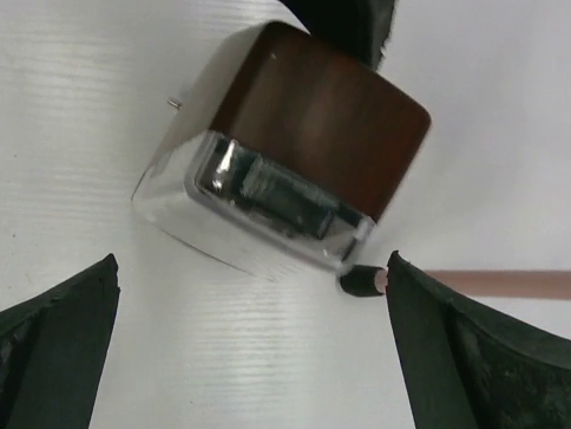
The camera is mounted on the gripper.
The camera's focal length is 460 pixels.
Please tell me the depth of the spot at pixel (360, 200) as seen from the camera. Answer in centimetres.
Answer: 8.8 centimetres
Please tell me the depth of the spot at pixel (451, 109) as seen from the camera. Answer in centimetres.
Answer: 30.0 centimetres
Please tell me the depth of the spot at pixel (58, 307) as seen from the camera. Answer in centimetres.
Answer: 10.4 centimetres
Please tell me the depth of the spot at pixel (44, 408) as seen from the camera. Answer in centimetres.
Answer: 9.7 centimetres
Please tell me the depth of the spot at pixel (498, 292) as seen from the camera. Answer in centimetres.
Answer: 22.2 centimetres
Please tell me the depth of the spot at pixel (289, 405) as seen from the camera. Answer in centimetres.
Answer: 29.5 centimetres
